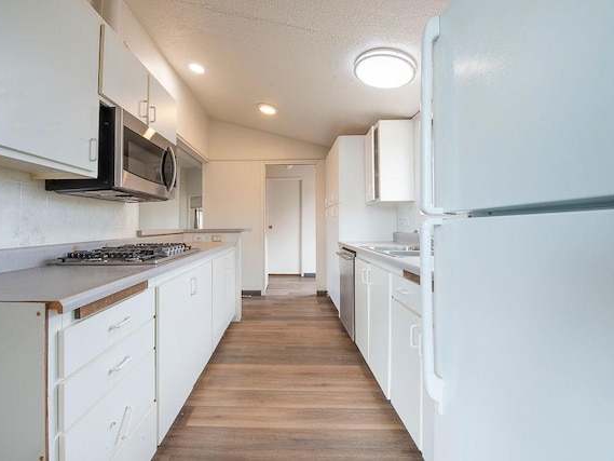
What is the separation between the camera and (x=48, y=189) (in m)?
1.39

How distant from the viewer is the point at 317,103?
2969 millimetres

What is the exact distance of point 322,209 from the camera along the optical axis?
4.40 meters

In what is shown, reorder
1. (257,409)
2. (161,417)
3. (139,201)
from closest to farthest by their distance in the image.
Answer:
(161,417) < (257,409) < (139,201)

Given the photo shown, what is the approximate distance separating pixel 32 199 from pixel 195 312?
3.14 ft

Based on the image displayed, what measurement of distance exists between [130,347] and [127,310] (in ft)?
0.44

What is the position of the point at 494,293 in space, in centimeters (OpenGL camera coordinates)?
(37, -12, -55)

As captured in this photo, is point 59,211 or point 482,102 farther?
point 59,211

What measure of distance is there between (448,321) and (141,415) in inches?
46.0

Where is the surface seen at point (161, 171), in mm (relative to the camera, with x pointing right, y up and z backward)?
(-944, 386, -1893)

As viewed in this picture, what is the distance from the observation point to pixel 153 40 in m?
2.40

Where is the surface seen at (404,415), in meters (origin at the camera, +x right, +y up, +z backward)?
(0.47, -0.88, -1.37)

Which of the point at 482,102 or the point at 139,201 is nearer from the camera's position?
the point at 482,102

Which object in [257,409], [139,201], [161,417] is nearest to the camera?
[161,417]

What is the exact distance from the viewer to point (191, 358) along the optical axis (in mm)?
1673

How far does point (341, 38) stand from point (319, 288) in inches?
129

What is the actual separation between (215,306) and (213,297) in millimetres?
103

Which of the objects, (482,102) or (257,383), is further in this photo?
(257,383)

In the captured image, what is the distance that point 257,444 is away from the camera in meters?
1.38

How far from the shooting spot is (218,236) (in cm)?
327

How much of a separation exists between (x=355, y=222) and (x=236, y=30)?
205 centimetres

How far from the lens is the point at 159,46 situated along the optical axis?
8.18ft

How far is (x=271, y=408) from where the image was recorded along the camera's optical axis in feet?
5.37
